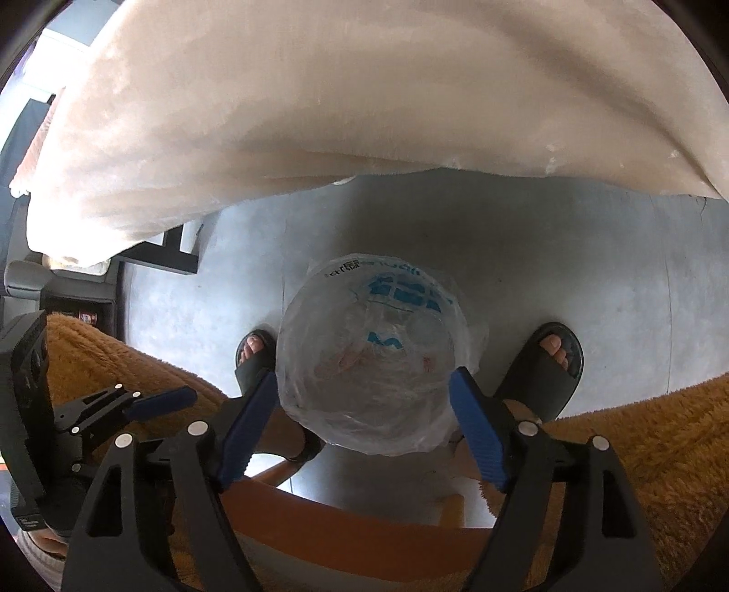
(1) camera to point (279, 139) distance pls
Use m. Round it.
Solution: roughly 0.13 m
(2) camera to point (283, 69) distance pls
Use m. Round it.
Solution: roughly 0.08 m
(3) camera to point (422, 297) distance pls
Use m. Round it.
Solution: roughly 0.43 m
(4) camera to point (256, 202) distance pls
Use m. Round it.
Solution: roughly 0.61 m
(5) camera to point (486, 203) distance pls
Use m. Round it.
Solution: roughly 0.43 m
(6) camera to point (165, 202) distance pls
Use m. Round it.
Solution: roughly 0.19 m
